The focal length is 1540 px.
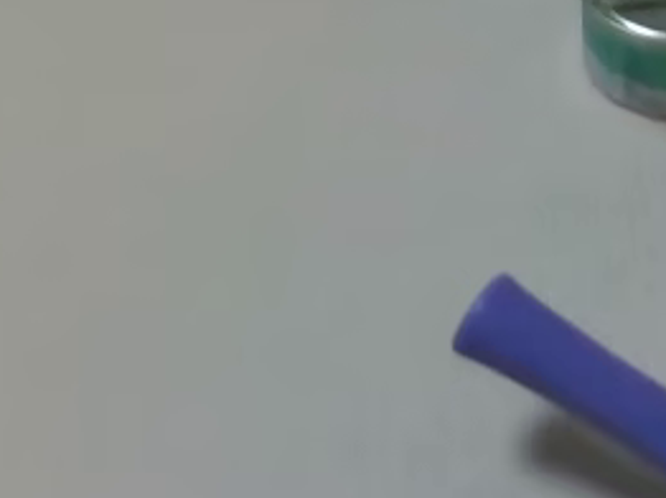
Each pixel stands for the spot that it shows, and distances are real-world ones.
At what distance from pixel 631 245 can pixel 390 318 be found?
7.5 centimetres

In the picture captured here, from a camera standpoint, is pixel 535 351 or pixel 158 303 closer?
pixel 535 351

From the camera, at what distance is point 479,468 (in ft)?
1.35

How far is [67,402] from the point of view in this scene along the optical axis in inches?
17.39

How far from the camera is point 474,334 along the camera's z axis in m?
0.37

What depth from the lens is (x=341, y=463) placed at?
417 millimetres

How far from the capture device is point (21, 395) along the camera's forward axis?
445mm

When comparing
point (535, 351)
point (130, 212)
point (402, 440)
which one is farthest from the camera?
point (130, 212)

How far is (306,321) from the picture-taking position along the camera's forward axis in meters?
0.45

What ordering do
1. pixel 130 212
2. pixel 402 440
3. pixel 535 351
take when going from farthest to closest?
pixel 130 212, pixel 402 440, pixel 535 351

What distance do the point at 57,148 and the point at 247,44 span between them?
0.232ft

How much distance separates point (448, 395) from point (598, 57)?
124 mm

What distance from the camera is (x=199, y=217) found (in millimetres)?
476

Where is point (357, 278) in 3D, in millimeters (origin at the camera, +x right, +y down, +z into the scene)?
(7, 9, 455)

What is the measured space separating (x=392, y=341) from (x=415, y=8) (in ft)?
0.44

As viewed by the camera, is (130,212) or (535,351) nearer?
(535,351)

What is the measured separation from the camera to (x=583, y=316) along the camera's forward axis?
43.6 cm

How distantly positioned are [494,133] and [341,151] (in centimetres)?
4.8

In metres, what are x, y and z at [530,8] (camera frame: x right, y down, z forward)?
(0.066, -0.080, 0.513)

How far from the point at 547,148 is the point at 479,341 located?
0.12m

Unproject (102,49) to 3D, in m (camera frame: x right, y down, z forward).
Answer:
(-0.075, -0.066, 0.524)

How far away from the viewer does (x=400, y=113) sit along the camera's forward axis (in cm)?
49.2
